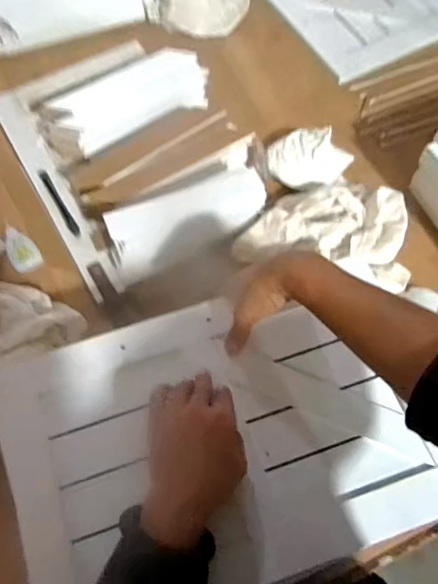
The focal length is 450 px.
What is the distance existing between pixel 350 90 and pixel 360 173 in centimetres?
16.9

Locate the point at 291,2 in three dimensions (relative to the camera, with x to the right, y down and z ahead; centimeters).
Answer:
(12.9, -52.4, 89.0)

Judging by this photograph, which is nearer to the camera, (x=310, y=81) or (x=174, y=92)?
(x=174, y=92)

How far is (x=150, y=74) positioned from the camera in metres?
0.717

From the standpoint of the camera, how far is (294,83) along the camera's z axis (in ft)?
2.669

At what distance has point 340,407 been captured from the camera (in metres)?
0.445

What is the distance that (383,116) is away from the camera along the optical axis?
77.5 cm

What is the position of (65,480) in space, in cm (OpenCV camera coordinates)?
(-14.3, 17.6, 39.7)

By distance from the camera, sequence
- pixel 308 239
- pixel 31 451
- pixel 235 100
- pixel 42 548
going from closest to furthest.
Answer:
pixel 42 548 < pixel 31 451 < pixel 308 239 < pixel 235 100

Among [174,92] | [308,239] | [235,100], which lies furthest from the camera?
[235,100]

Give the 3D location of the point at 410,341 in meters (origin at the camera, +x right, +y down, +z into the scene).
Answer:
(0.134, 0.036, 0.324)

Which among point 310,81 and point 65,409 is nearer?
point 65,409

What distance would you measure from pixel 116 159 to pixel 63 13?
0.313 meters

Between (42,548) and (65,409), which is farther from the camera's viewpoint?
(65,409)

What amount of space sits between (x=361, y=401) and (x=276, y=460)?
0.102 meters

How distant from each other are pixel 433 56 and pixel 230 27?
34.8 cm

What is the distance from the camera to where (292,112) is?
31.10 inches

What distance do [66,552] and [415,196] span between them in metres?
0.640

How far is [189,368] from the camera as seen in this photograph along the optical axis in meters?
0.466

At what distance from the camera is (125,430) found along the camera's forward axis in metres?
0.430

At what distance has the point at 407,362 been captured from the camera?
325mm

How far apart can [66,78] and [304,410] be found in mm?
675

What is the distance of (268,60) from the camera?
2.730 feet
